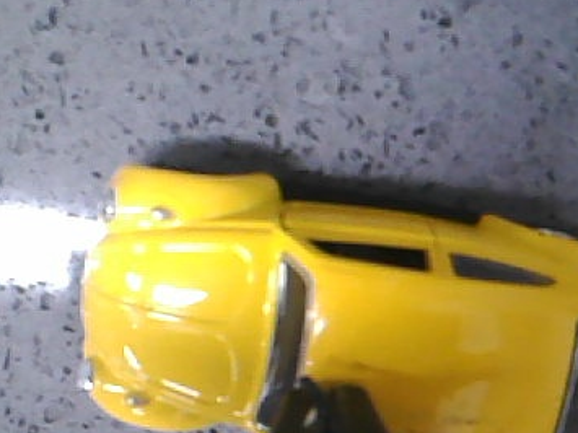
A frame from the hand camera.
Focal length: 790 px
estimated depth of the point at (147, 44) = 15 cm
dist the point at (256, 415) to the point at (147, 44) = 7 cm
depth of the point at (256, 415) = 13 cm
